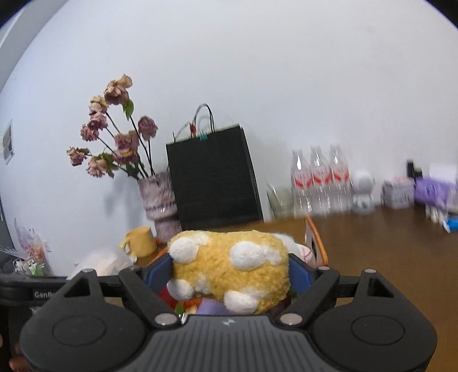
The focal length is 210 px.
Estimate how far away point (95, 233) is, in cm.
97.8
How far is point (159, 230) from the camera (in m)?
0.732
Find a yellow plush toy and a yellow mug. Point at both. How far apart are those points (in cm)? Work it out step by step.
Yellow plush toy: at (240, 269), depth: about 11.9 cm
Yellow mug: at (142, 243), depth: about 64.6 cm
Offset in the image plane: about 30.2 cm
Depth offset = 64.6 - 11.9 = 52.7 cm
Total distance = sqrt(offset in the image plane^2 + depth offset^2) = sqrt(30.2^2 + 52.7^2) = 60.7 cm
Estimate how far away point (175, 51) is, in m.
0.642
